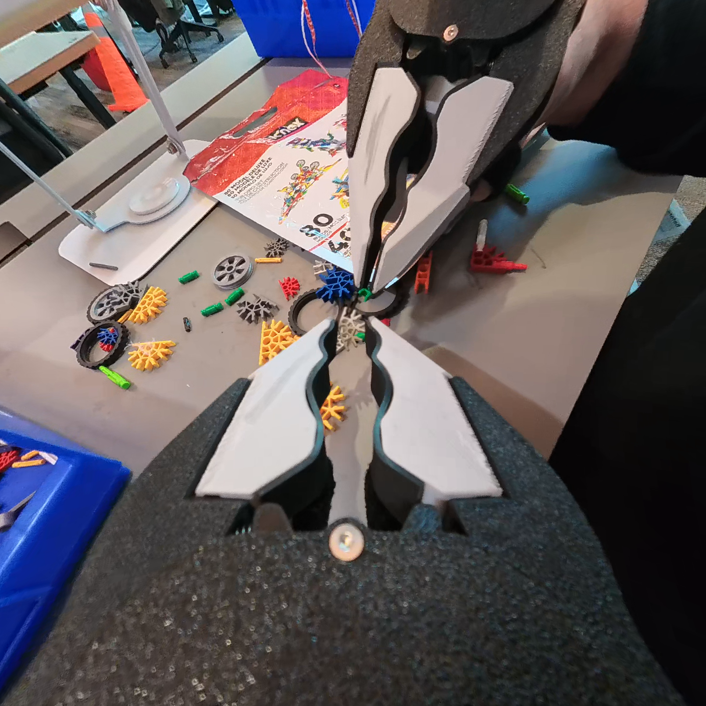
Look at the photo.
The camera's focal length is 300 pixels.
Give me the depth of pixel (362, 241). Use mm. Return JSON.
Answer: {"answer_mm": 151}
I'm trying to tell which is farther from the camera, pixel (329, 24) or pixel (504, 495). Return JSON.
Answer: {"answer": "pixel (329, 24)"}
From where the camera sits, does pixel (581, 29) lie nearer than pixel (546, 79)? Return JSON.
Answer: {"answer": false}
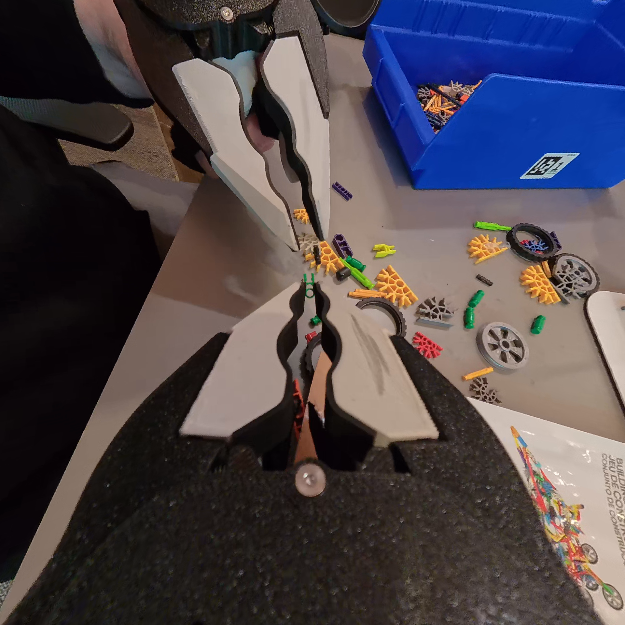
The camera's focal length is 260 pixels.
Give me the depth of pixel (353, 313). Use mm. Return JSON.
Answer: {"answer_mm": 107}
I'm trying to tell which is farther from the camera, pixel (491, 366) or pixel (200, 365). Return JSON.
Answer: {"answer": "pixel (491, 366)"}
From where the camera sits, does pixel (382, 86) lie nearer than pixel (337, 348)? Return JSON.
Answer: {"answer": false}
